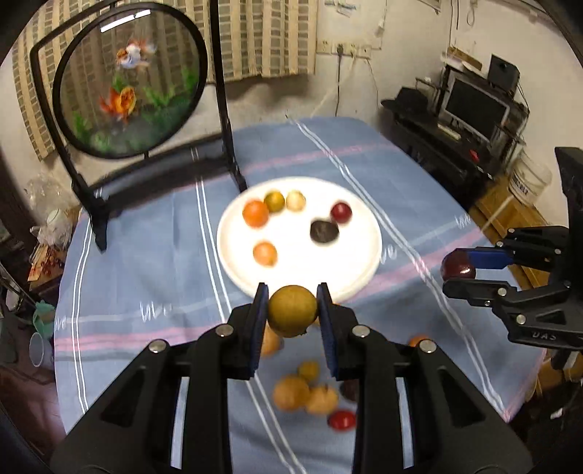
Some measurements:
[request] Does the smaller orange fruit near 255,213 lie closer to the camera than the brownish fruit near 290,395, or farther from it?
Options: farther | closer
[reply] farther
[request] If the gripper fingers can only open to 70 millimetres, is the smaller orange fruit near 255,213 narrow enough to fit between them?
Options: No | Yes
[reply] Yes
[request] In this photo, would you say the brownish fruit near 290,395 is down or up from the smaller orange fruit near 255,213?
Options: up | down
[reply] down
